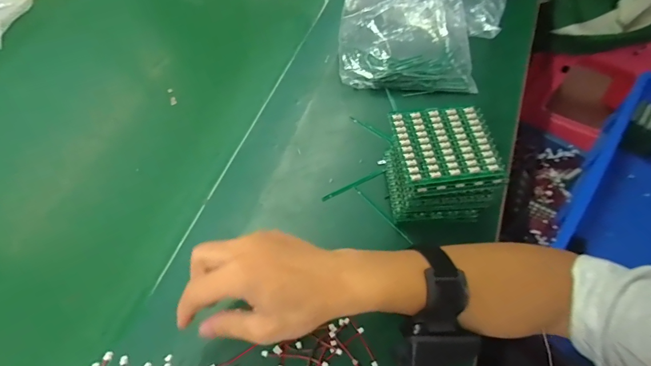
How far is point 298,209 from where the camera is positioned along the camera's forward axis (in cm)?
42.3

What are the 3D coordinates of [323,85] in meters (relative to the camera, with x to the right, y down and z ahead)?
(-0.003, -0.122, 0.511)

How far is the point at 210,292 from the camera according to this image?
28.3 cm

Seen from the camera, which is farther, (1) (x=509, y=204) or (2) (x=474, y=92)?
(1) (x=509, y=204)

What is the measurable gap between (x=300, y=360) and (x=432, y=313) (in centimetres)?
12.2

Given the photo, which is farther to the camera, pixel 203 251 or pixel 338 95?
pixel 338 95

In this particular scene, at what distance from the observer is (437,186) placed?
1.174ft

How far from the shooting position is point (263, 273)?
27.6 cm

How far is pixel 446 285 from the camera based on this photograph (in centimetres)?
30.2

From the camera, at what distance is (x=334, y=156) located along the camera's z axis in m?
0.45

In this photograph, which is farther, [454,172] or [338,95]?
[338,95]

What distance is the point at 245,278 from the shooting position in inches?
10.86

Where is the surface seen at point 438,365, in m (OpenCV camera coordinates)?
(0.098, 0.159, 0.343)

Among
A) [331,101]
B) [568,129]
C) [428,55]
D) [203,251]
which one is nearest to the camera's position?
[203,251]

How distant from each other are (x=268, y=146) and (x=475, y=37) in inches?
13.08

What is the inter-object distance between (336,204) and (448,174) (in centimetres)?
12.6

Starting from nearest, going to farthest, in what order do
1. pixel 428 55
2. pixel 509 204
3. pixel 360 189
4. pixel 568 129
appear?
pixel 360 189
pixel 428 55
pixel 509 204
pixel 568 129

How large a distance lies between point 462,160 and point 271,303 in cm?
20.8

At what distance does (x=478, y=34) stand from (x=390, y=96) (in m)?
0.16

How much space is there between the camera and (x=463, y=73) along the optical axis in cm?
53.0

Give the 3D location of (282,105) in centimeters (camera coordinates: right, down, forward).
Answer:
(-5.2, -9.4, 49.7)

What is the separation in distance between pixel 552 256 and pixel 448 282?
13.2 cm

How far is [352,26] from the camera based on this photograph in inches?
20.64
